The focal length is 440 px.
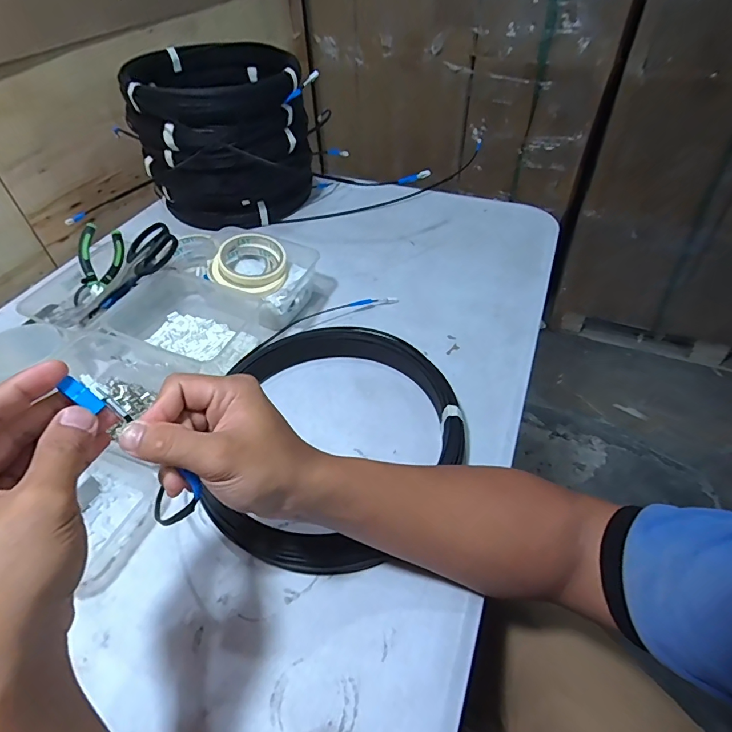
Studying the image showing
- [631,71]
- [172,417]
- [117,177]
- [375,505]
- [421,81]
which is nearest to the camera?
[172,417]

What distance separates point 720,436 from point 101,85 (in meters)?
1.715

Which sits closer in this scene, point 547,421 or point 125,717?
point 125,717

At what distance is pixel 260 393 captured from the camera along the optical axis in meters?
0.297

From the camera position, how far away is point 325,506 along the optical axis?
0.972ft

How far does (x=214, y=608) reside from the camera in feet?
1.241

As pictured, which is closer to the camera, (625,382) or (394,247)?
(394,247)

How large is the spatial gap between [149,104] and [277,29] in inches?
32.72

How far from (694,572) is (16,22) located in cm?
105.3

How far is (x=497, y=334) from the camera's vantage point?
58.1cm

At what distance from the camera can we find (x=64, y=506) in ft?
0.662

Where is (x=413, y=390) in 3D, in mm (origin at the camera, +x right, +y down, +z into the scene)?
(57, 29, 530)

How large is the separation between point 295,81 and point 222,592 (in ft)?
2.278

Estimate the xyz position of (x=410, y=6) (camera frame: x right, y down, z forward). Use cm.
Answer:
(11.4, -92.3, 112.6)

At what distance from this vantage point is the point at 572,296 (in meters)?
1.460

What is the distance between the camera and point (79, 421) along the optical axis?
0.779 feet

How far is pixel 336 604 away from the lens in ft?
1.229

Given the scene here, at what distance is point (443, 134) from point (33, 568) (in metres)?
1.375

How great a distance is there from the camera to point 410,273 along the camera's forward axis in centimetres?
67.6

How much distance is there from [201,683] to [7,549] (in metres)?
0.234

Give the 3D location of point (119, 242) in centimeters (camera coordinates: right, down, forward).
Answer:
(-35.3, -17.7, 62.8)

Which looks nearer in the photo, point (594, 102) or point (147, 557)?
point (147, 557)

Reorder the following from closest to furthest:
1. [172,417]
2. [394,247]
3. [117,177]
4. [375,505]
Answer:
1. [172,417]
2. [375,505]
3. [394,247]
4. [117,177]
